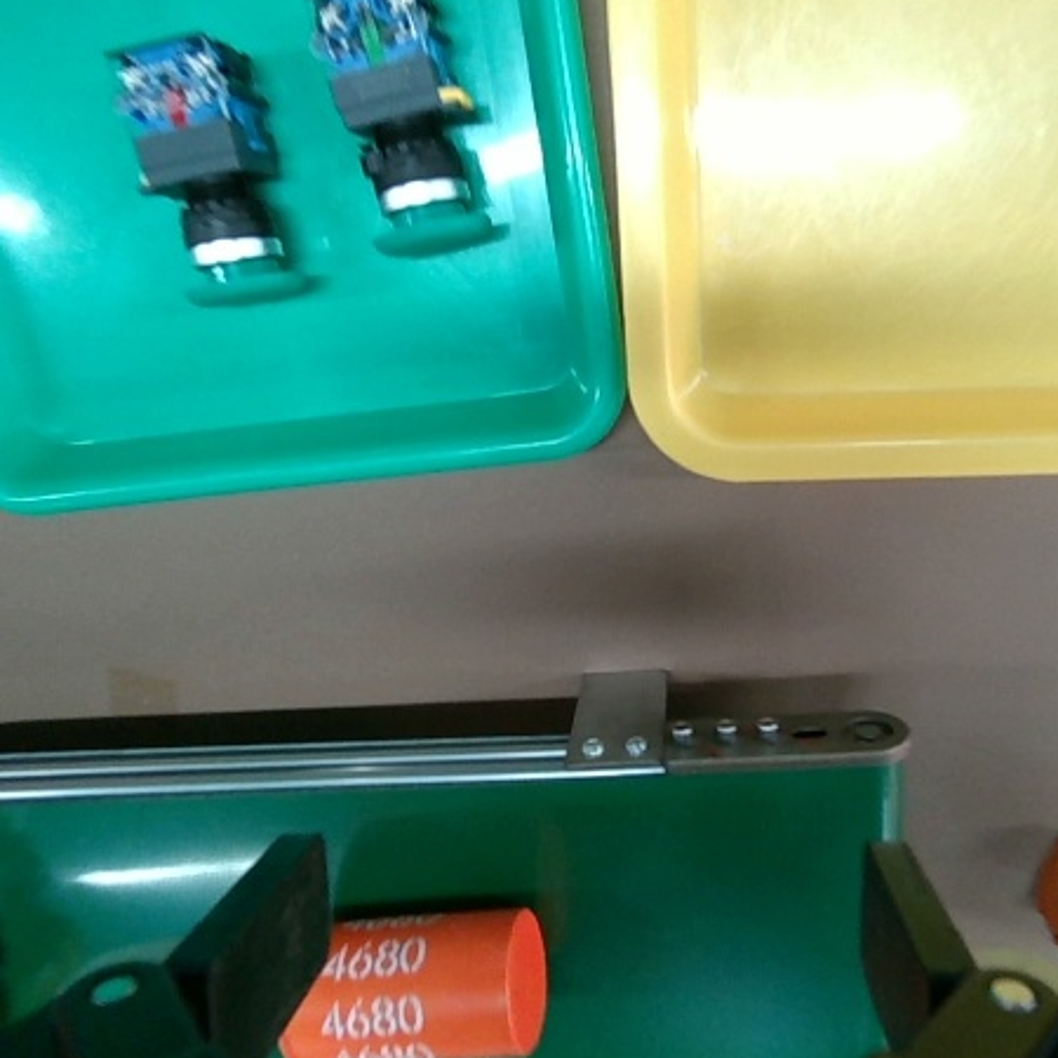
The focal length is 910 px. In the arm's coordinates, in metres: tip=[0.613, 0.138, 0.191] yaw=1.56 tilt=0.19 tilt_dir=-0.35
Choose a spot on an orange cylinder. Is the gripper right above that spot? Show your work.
Orange cylinder: at (412, 988)
Spot straight below the gripper: (661, 543)
Gap right in the picture ≈ -0.082 m
Gap up in the picture ≈ -0.130 m
Picture right, in the arm's axes = (cos(yaw), sin(yaw)) = (cos(1.56), sin(1.56)) = (0.011, 1.000)
Picture up, in the arm's axes = (-sin(yaw), cos(yaw)) = (-1.000, 0.011)
Move = gap right · picture right + gap up · picture up = -0.082 · (0.011, 1.000) + (-0.130) · (-1.000, 0.011) = (0.129, -0.083) m
Goal = tip + move = (0.613, 0.138) + (0.129, -0.083) = (0.742, 0.055) m
Distance to move = √(0.129² + (-0.083)²) = 0.153 m
Lined up (within 0.02 m)? 0.153 ≥ 0.02, so no
